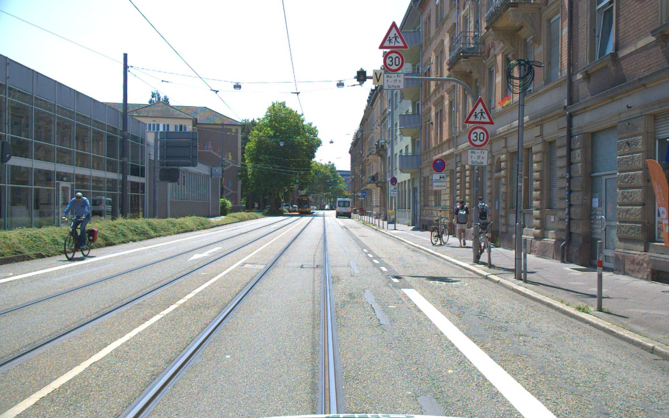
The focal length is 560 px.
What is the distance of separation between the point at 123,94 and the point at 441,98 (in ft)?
66.7

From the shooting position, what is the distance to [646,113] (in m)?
11.9

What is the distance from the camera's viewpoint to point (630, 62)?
12.5m

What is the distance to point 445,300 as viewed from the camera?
9.83 metres

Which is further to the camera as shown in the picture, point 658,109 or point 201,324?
point 658,109

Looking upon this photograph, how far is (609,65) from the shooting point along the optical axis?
13.3m

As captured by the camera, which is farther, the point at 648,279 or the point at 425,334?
the point at 648,279

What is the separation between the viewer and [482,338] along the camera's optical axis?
23.0 feet

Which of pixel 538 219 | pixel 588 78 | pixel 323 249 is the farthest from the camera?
pixel 323 249

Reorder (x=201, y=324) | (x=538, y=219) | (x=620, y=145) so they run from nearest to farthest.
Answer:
(x=201, y=324), (x=620, y=145), (x=538, y=219)

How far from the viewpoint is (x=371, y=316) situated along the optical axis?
8.12 metres

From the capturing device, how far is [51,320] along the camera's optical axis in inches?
295

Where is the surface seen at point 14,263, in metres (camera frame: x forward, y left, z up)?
(14.44, 8.36, -1.43)

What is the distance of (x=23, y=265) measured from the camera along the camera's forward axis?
1415cm

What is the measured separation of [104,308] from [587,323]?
7.07 metres

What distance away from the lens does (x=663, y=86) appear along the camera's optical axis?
37.1 ft

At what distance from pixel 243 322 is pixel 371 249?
528 inches

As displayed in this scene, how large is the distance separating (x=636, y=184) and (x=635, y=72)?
7.65ft

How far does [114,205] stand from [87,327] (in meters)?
33.3

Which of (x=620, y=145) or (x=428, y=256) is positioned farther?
(x=428, y=256)

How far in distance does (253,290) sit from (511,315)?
15.5 ft

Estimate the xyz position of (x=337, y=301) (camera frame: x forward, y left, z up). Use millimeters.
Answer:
(9190, 49, -1500)

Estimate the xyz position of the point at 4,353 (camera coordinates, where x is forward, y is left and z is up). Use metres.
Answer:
(5.86, 3.50, -1.46)
